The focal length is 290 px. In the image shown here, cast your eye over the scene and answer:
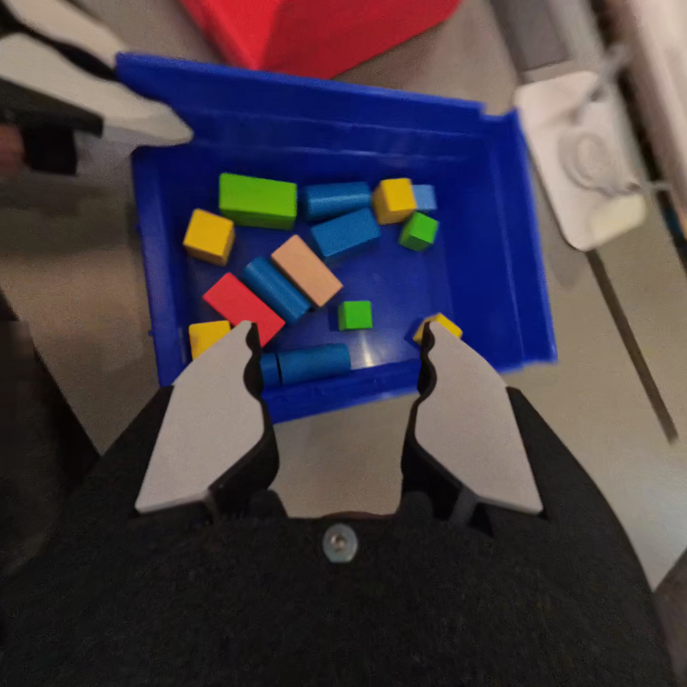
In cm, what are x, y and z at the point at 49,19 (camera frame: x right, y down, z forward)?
(-14.9, -16.4, 14.6)

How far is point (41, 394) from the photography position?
0.22 metres

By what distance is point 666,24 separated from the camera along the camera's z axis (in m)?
0.23

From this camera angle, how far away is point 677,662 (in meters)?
1.27

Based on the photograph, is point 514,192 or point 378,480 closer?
point 514,192

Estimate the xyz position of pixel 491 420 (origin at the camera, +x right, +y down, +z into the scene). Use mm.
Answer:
(40, 21, 77)

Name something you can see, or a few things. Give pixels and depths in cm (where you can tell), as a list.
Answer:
- yellow cube (445, 324)
- blue cylinder (312, 360): 24.5 cm

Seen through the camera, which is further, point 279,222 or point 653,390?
point 653,390

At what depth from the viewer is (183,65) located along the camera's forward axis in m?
0.16

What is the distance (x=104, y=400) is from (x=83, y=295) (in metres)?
0.09

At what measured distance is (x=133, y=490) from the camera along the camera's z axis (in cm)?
6.1

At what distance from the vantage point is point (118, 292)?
23.7 centimetres

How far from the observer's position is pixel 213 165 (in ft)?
0.76

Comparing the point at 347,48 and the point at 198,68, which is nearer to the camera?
the point at 198,68

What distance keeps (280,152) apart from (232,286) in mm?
114

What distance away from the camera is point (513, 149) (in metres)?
0.23

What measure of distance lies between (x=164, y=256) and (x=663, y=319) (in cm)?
63.1

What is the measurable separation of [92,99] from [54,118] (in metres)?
0.02
